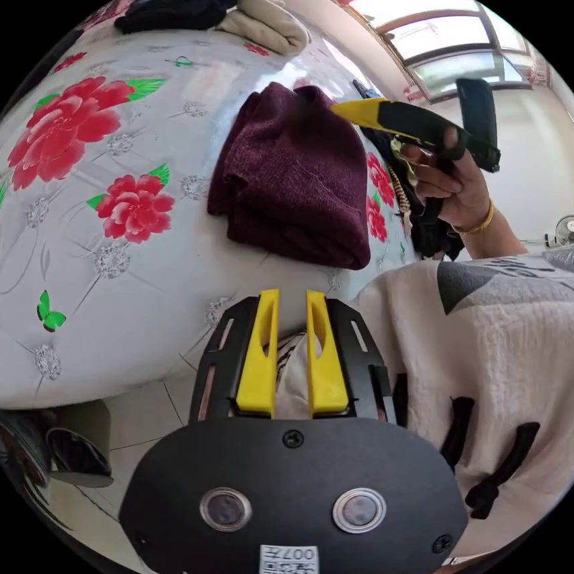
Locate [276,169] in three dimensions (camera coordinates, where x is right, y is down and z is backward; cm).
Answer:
(-1.1, -11.2, -16.1)

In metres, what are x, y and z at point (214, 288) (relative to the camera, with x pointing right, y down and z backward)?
(-0.067, 0.000, -0.167)

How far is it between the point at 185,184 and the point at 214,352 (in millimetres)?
166

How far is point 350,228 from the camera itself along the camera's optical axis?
0.20 m

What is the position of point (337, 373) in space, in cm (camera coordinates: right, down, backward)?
(2.0, 3.5, -7.0)

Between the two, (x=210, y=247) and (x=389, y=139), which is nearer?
(x=210, y=247)

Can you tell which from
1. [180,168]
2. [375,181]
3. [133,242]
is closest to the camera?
[133,242]

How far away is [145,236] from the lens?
13.3 centimetres

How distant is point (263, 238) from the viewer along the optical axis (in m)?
0.18

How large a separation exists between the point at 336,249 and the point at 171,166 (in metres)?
0.20

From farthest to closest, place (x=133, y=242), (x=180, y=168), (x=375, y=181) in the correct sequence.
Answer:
(x=375, y=181)
(x=180, y=168)
(x=133, y=242)

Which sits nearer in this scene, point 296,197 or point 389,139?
point 296,197

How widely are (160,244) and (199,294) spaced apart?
0.184 feet

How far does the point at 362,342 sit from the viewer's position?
0.09 m

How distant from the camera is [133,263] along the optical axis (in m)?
0.12

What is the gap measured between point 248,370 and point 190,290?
112 mm

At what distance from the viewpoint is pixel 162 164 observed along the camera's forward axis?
0.464 feet

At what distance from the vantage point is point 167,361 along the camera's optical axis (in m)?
0.14

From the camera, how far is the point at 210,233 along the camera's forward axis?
0.17 metres

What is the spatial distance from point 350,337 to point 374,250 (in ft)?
1.10

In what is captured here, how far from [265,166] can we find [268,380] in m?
0.18

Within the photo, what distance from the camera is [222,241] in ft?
0.58

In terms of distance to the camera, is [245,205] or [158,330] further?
[245,205]
